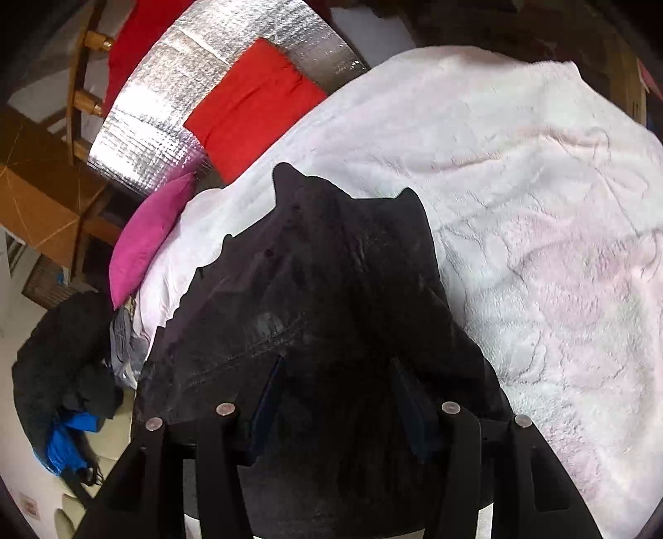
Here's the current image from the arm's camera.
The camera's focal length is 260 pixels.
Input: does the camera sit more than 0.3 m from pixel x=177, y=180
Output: Yes.
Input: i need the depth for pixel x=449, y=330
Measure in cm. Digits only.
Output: 11.2
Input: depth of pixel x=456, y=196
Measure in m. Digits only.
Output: 0.160
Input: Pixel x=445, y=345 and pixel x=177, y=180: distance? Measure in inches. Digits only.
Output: 33.8
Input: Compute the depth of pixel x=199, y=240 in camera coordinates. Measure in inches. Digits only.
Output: 20.4
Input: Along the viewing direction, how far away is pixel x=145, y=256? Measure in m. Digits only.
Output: 0.526
